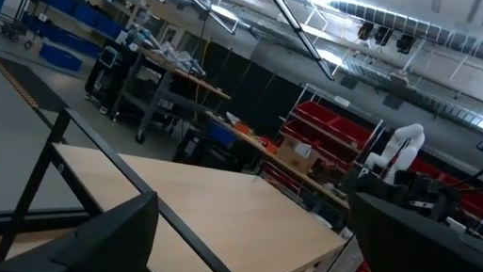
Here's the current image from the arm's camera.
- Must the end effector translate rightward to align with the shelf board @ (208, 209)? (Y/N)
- N
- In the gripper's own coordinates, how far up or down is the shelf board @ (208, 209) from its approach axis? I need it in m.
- down by 0.105 meters
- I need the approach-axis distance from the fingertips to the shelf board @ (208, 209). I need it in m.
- ~0.181 meters
